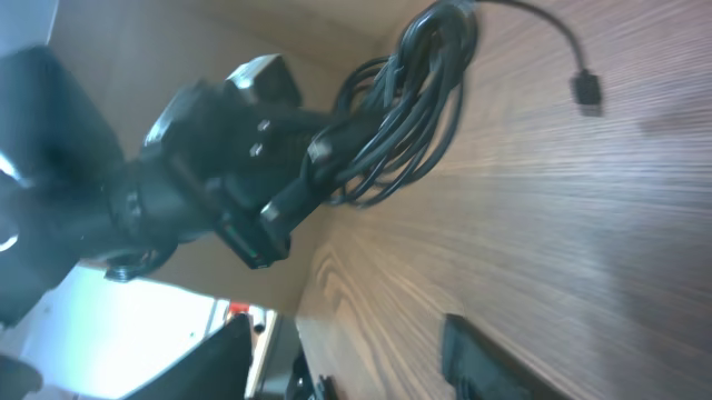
The gripper-frame vertical offset from the gripper line to the small plug comes out to 40 mm up.
With respect to the fingers, the small plug is located on the right.
Along the camera's viewing axis, the small plug is 266 mm out.
